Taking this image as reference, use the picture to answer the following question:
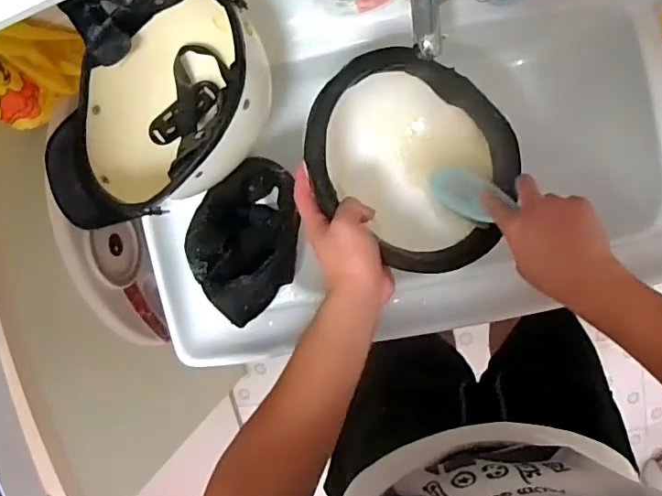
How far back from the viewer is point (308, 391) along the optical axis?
1.543 ft

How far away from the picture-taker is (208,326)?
70.4cm

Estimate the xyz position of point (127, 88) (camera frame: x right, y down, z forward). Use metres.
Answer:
(-0.253, -0.187, 0.641)

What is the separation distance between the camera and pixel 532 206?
1.622ft

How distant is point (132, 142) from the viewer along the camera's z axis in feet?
2.134

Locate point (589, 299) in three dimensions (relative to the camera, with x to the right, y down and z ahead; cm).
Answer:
(21.6, 4.8, 44.4)

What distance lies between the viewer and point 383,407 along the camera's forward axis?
74.9cm

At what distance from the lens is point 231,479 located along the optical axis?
441mm

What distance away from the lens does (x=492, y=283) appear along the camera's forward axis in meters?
0.556

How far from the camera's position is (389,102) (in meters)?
0.635

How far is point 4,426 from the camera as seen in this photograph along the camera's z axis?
0.391 meters

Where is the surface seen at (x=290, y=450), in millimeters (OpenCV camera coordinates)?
(-36, 169, 451)
